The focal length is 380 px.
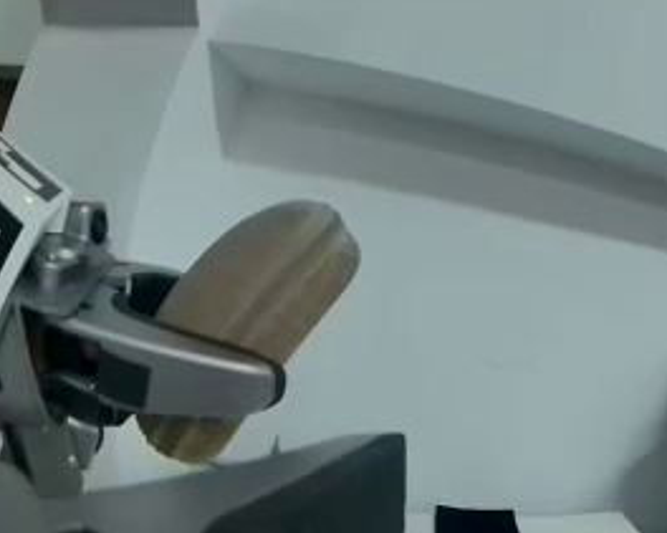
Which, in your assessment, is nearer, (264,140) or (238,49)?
(238,49)

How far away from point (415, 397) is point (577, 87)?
62.3 cm

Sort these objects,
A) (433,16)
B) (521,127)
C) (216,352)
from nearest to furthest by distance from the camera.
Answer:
(216,352), (433,16), (521,127)

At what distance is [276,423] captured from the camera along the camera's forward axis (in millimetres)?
739

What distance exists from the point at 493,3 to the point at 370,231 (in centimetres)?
45.4

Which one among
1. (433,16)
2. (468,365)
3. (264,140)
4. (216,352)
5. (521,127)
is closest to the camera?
(216,352)

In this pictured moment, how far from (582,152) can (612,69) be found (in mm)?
179

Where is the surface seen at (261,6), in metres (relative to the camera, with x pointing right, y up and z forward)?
(-0.151, 0.408, 0.600)

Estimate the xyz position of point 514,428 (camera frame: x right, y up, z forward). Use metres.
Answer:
(0.318, -0.324, 0.655)

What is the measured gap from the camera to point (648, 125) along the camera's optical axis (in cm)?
45.9

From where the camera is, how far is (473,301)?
0.676m

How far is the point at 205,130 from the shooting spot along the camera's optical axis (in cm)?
70.0

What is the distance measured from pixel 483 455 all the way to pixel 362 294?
0.387 m

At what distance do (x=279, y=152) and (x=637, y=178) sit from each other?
2.408 feet

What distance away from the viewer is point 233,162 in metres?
0.770

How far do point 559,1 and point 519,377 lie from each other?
71.5cm

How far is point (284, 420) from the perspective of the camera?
0.736 m

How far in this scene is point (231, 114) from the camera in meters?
0.755

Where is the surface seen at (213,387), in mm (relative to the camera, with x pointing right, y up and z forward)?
(-52, -49, 172)

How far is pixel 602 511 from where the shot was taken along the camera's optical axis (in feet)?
2.008

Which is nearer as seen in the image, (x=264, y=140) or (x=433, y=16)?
(x=433, y=16)

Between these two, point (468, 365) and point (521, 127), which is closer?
point (521, 127)

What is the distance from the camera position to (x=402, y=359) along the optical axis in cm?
69.8
